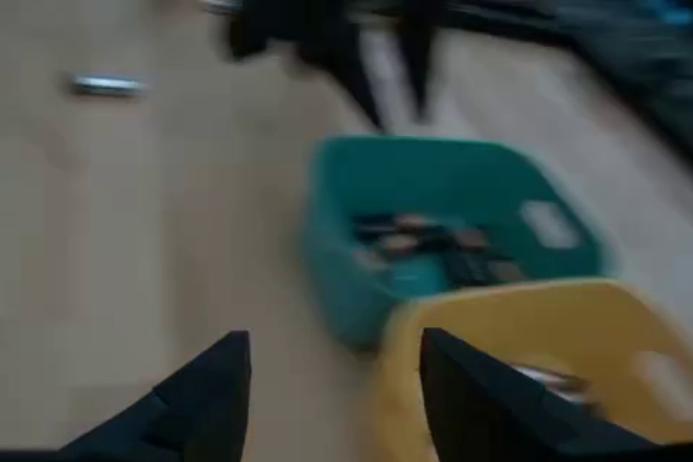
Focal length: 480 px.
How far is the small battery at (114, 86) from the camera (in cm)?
30.5
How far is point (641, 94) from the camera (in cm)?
52.7
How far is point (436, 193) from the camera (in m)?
0.297
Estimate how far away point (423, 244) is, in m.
0.284
